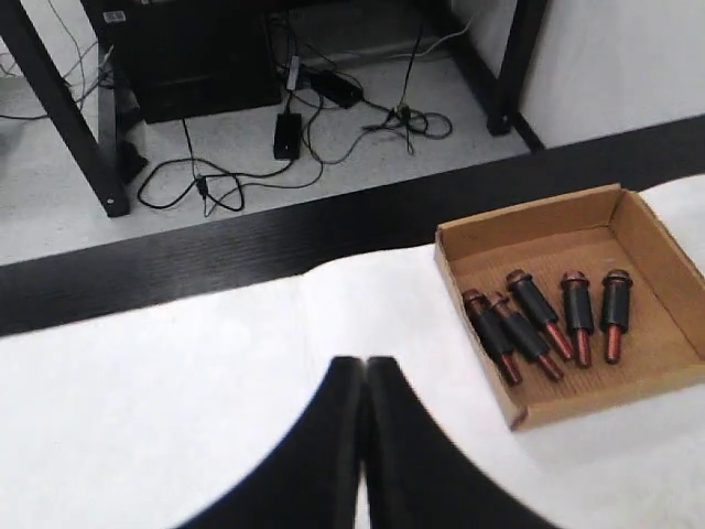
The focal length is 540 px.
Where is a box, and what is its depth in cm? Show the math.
Position in the image: (529, 237)
Edges: (551, 199), (606, 406)
Apparent span = √((606 − 551)² + (406 − 199)²) = 214 px
True span ≈ 16.2 cm
Distance from the camera = focal length × true span ÷ apparent span = 540 × 16.2 ÷ 214 = 40.9 cm
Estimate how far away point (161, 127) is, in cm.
171.9
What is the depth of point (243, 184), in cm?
153.4
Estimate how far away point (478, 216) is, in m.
0.42
